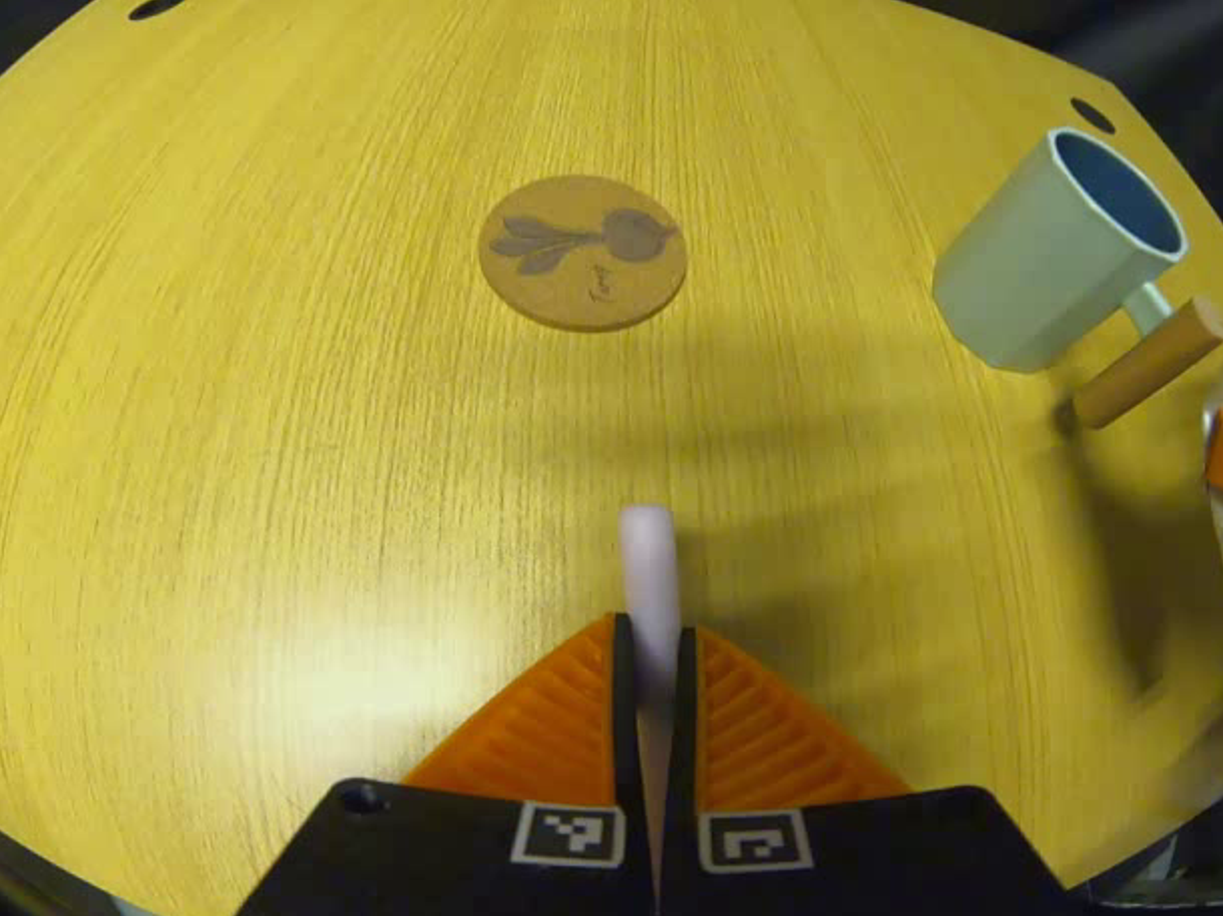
Operator: Which side of the photo, bottom or top, should a crop start from so that the toothbrush at x=650, y=572 disappears before the pale blue cup at x=1063, y=247?
Robot: Bottom
Operator: So that the arms' paths don't cross, which object should the right-hand arm in the image handle, the pale blue cup at x=1063, y=247 or the toothbrush at x=650, y=572?
Robot: The pale blue cup
Operator: Which way could the pale blue cup at x=1063, y=247 slide in the image and risk hitting the toothbrush at x=650, y=572, left or right?
Robot: Left
